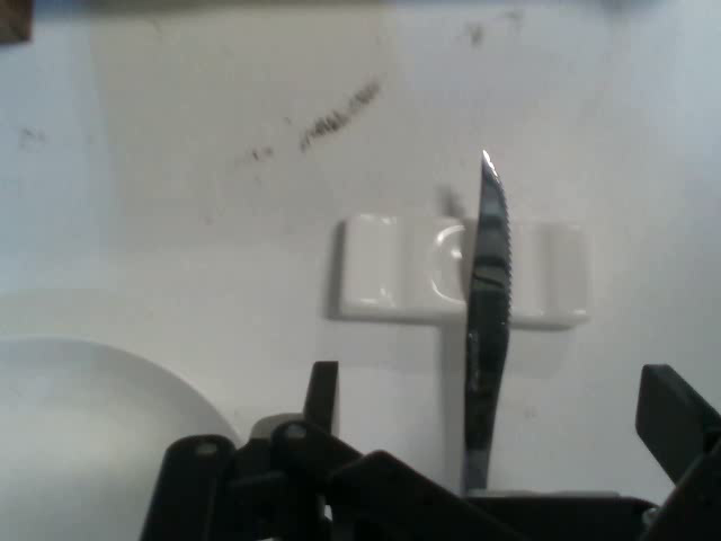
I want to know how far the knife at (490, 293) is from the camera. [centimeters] 27.7 centimeters
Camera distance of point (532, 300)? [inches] 11.1 inches
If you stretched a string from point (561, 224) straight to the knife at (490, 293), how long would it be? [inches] 1.8 inches
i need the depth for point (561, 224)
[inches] 11.5 inches
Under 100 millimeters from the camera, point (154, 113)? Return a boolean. False
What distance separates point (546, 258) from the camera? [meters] 0.287 meters
